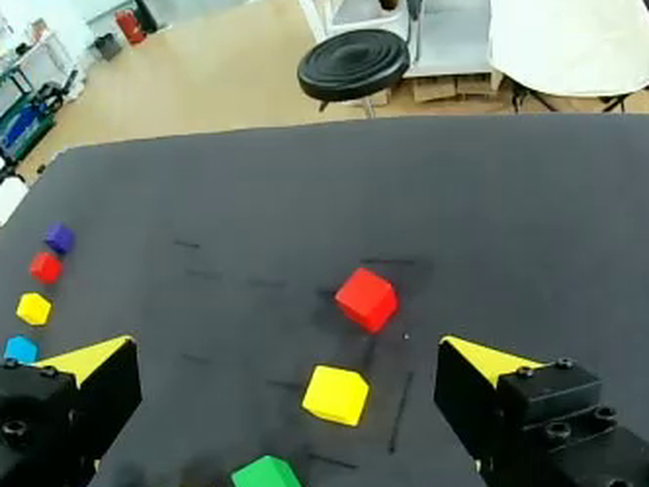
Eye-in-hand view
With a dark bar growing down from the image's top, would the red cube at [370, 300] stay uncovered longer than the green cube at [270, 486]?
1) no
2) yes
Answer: 1
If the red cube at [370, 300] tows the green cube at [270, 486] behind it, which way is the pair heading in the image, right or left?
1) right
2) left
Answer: 1
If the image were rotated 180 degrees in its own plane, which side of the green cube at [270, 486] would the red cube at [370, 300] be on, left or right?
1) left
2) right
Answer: 1
